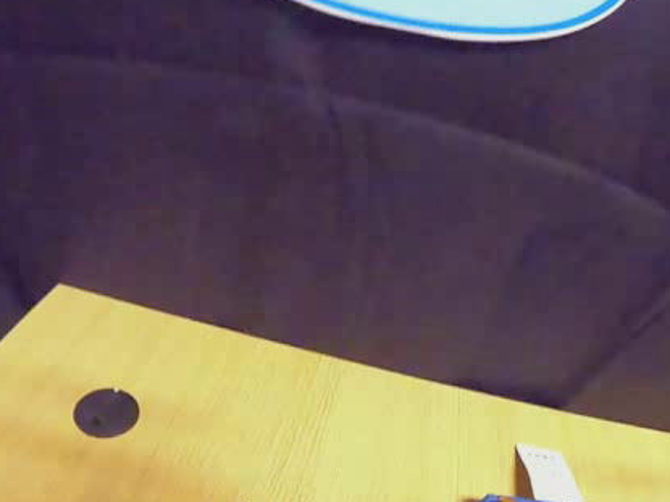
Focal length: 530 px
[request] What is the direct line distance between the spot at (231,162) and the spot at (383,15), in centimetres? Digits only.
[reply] 15.0
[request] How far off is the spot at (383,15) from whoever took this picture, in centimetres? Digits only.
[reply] 26.8
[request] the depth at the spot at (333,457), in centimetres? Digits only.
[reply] 38.3
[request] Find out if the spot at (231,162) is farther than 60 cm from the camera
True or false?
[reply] False
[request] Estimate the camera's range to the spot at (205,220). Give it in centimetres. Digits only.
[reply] 38.3
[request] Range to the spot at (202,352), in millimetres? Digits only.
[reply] 468
